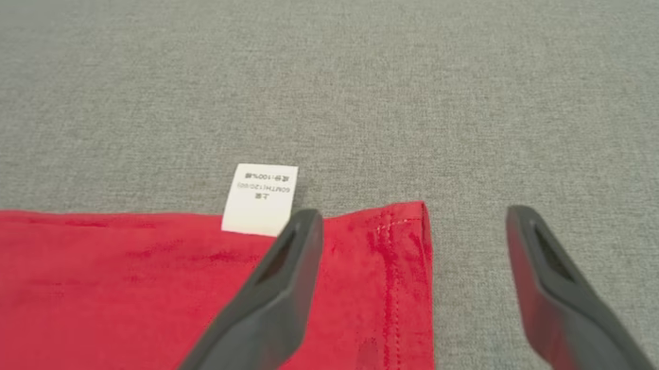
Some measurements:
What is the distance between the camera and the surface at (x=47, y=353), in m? 0.179
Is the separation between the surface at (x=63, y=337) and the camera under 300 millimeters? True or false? True
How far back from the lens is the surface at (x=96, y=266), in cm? 19.4
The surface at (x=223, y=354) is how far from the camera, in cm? 7.5
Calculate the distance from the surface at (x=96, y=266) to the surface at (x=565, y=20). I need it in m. 0.284
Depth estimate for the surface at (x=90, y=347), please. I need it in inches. 7.1
